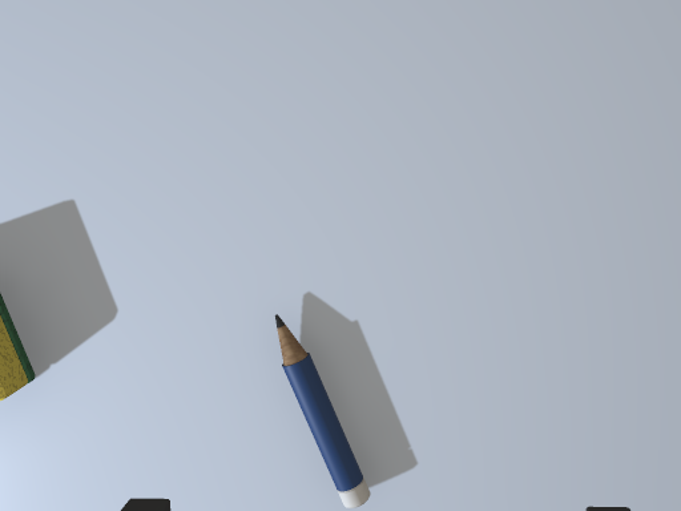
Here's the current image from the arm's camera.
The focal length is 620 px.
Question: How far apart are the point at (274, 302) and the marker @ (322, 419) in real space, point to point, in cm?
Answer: 6.1 cm

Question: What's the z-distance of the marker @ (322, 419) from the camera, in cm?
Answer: 30.2 cm

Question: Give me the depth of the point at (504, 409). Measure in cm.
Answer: 31.0 cm

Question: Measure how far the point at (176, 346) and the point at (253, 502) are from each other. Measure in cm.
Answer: 9.2 cm

